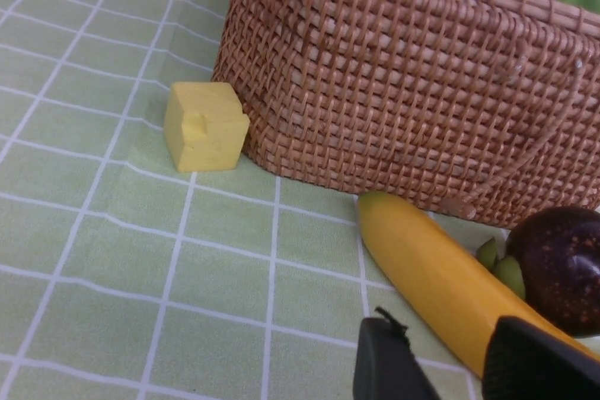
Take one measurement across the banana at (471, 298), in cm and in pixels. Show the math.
True size ~ 3.7 cm
Edge pixels: (440, 338), (491, 274)
Apparent size = sqrt((491 - 440)**2 + (338 - 274)**2) = 82 px
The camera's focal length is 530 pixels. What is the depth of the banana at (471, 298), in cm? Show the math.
Depth = focal length * true size / apparent size = 530 * 3.7 / 82 = 23.9 cm
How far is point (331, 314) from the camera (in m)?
0.247
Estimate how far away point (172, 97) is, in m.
0.278
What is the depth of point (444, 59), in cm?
24.8
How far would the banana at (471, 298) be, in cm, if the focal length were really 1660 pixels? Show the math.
Depth = focal length * true size / apparent size = 1660 * 3.7 / 82 = 74.9 cm
